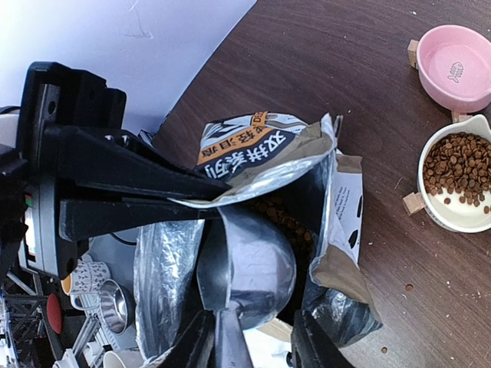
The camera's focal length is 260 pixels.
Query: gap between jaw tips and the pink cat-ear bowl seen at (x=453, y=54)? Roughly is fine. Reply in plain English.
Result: 41 cm away.
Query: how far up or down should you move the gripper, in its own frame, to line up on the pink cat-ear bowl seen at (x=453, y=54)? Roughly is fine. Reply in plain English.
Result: The gripper should go 15 cm up.
